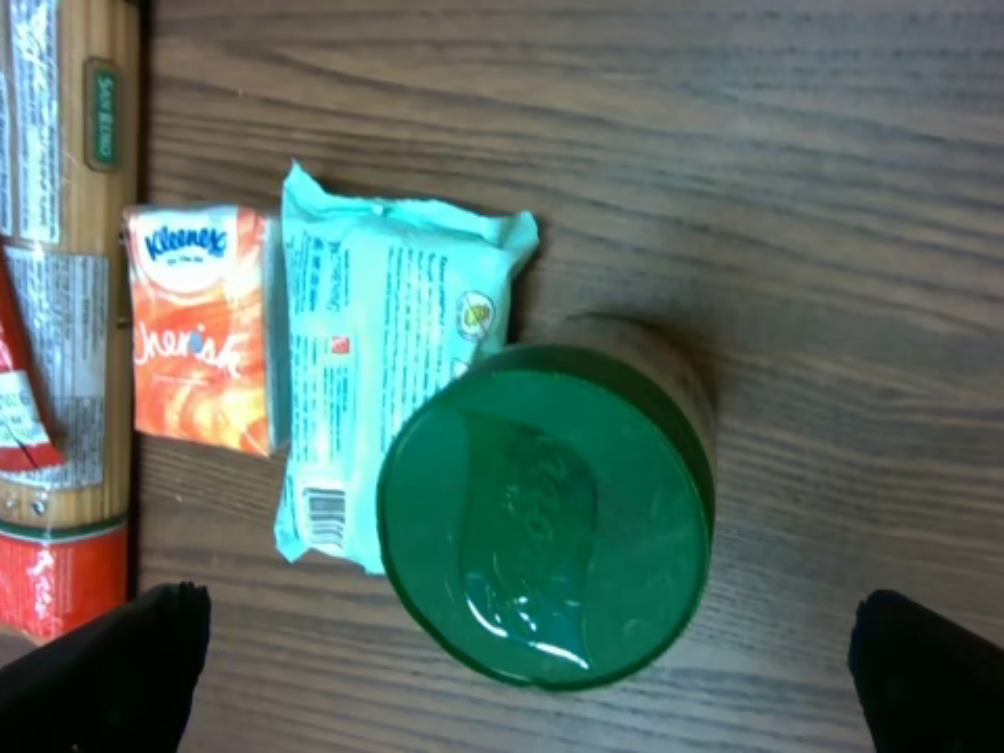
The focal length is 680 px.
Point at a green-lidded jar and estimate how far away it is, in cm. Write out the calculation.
Position in the image: (549, 469)
Edge pixels: (379, 503), (712, 503)
Size in the image = 712 - 379 = 333 px
True size ≈ 6.4 cm
Depth = focal length × true size / size in the image = 680 × 6.4 / 333 = 13.1 cm
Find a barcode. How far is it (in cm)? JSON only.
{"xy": [321, 500], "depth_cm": 21.2}
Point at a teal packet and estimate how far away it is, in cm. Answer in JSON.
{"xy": [404, 264], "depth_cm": 18.2}
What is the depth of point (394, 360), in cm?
19.1
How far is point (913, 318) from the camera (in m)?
0.180
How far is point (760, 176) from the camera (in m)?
0.183
